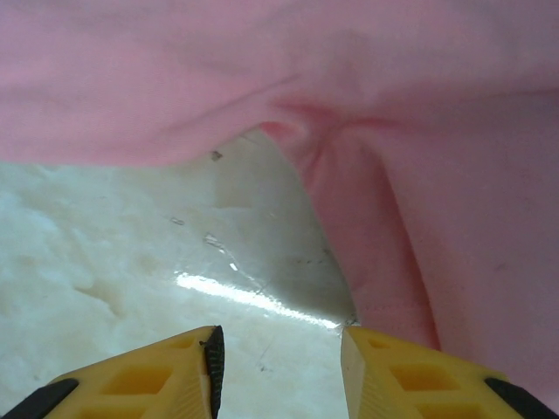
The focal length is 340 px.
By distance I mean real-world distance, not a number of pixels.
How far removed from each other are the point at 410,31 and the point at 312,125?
39mm

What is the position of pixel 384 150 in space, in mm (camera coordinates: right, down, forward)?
(33, -20, 107)

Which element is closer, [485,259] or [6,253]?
[485,259]

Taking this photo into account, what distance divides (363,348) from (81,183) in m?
0.128

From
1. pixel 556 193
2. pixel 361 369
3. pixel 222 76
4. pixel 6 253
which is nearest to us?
pixel 361 369

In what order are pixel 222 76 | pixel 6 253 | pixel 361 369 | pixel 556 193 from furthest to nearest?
pixel 6 253, pixel 222 76, pixel 556 193, pixel 361 369

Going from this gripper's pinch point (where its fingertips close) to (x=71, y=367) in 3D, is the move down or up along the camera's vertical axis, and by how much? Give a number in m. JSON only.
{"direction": "down", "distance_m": 0.038}

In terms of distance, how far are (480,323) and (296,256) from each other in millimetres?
62

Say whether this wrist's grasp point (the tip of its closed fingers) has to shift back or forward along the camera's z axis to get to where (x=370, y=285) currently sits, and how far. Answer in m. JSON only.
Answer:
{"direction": "forward", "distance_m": 0.022}

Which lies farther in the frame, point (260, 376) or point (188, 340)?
point (260, 376)

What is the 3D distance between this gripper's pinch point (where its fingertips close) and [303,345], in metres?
0.036

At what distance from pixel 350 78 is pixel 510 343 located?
0.097m

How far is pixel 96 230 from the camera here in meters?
0.143

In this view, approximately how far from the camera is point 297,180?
0.382ft

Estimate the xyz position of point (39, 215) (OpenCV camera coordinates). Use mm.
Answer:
(-106, 1, 151)

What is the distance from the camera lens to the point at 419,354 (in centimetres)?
7.2

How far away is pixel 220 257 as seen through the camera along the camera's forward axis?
129 millimetres

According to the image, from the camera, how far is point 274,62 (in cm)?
11.2

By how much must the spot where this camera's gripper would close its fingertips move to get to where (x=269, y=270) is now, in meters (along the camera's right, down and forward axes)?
(-0.004, -0.015, 0.032)

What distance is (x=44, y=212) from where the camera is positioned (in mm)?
150

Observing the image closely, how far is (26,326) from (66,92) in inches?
4.45

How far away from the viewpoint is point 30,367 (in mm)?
168

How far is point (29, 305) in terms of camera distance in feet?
0.531

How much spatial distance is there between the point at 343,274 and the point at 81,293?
4.57 inches

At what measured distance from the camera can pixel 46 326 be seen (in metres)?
0.161

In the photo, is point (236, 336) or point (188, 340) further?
point (236, 336)

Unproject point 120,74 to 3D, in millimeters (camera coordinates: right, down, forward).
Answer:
(-60, -52, 128)
